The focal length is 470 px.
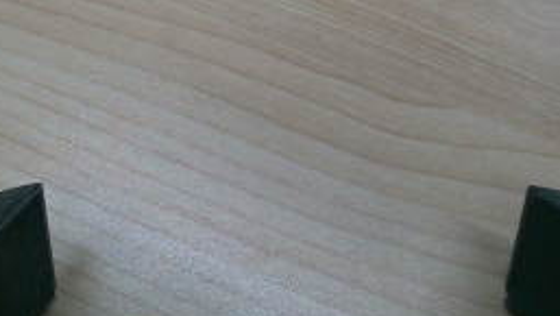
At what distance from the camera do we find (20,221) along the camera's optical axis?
72 millimetres

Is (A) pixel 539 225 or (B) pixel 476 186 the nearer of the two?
(A) pixel 539 225

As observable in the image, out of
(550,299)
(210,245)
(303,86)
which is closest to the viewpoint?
(550,299)

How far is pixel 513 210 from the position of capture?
121mm

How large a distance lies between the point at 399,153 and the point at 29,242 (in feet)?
0.292

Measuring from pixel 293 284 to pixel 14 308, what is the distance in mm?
58

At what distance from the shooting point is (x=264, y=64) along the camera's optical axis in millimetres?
133

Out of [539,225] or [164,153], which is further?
[164,153]

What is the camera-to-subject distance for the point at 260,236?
0.366 ft

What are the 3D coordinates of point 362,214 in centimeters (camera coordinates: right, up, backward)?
(2.0, -1.4, -11.6)

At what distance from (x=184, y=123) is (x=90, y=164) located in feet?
0.086

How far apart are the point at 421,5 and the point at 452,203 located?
0.063 meters

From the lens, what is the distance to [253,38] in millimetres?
137

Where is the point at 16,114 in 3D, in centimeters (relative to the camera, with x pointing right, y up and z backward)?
(-7.0, 1.2, -12.0)

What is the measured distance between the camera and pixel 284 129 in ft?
0.409

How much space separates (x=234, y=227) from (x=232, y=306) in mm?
18

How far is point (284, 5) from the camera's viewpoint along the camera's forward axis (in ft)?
0.467

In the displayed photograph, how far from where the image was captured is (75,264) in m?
0.104

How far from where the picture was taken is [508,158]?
0.127m

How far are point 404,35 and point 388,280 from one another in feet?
0.233

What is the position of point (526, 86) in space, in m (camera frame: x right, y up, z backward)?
(0.067, 0.020, -0.137)

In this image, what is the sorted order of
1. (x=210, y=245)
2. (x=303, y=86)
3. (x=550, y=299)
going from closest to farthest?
(x=550, y=299), (x=210, y=245), (x=303, y=86)
